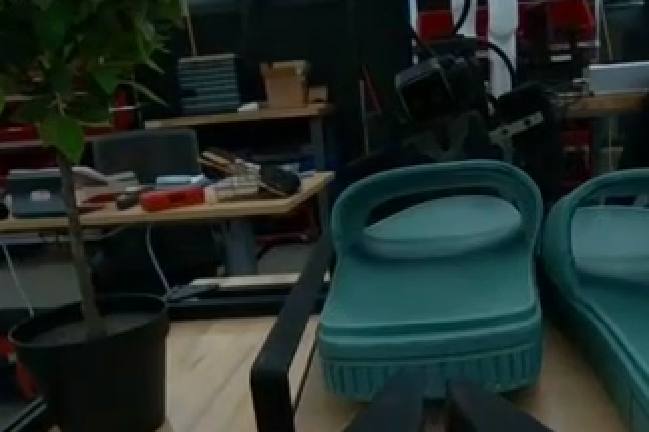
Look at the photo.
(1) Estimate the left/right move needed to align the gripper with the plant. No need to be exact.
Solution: left by 229mm
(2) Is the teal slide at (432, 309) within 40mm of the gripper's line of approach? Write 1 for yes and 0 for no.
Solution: 1
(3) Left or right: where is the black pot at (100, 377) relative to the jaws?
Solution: left
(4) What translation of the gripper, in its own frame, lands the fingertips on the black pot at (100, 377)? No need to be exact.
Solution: left by 223mm, down by 171mm and forward by 344mm
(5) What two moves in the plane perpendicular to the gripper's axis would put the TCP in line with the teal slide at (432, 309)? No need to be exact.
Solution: right by 8mm and down by 22mm
